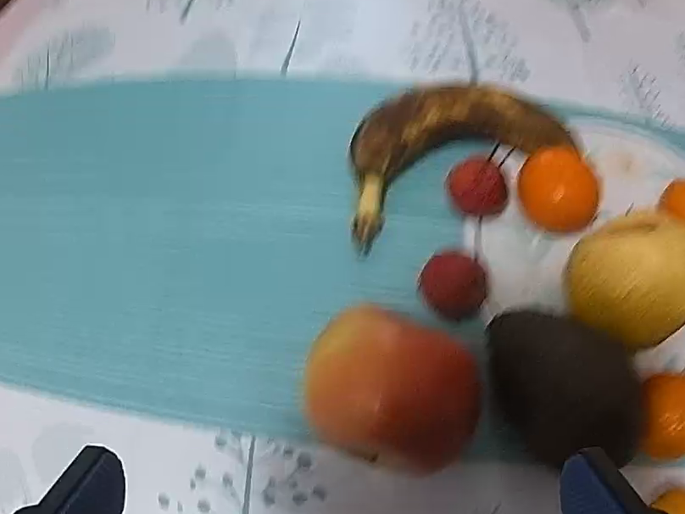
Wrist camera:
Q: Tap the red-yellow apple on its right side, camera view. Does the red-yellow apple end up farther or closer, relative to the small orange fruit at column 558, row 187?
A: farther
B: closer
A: A
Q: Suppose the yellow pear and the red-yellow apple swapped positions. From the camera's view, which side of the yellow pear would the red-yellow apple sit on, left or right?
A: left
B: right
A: B
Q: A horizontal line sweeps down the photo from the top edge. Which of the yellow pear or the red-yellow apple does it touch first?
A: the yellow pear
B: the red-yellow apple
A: A
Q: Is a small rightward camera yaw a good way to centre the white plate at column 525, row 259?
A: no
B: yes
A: B
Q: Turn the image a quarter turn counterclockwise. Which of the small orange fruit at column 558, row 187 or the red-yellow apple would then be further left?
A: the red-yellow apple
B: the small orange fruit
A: B
